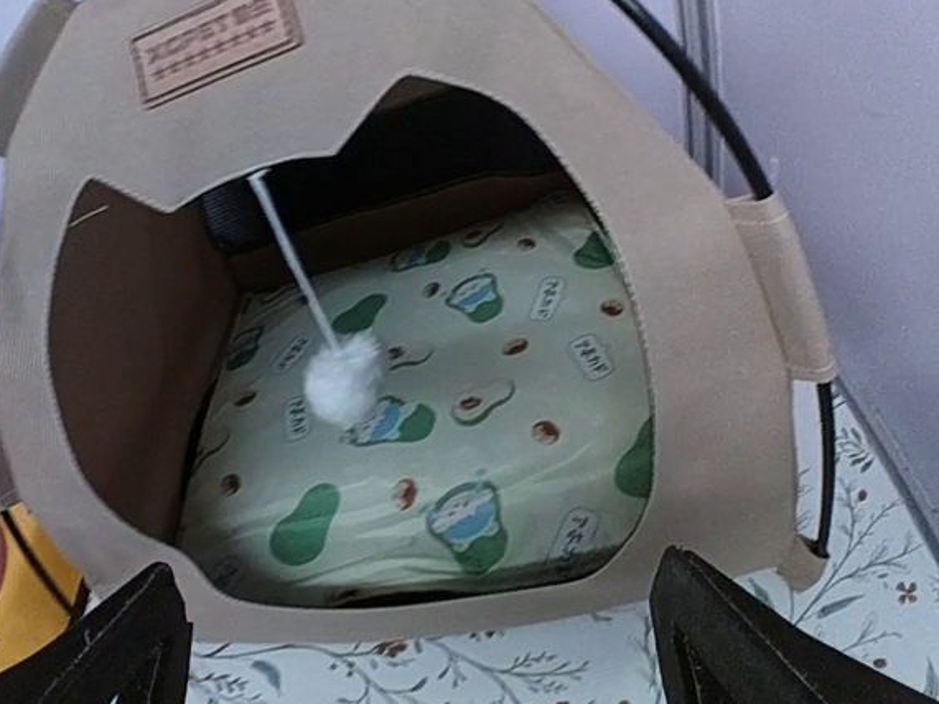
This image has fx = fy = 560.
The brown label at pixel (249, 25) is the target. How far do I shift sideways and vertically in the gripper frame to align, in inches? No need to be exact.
2 inches to the left, 4 inches up

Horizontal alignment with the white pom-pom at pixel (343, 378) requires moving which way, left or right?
left

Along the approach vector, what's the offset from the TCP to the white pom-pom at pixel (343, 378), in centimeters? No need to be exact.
14 centimeters

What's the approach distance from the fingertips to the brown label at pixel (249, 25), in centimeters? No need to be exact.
14 centimeters

